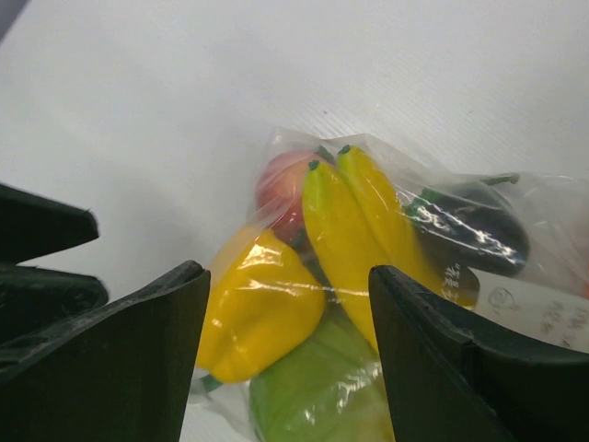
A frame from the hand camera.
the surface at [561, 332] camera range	188 millimeters.
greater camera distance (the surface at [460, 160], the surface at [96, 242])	The surface at [96, 242].
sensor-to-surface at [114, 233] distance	382 millimeters.
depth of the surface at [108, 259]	381 millimeters.
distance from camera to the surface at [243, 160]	348 millimeters.
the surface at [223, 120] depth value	358 millimeters.
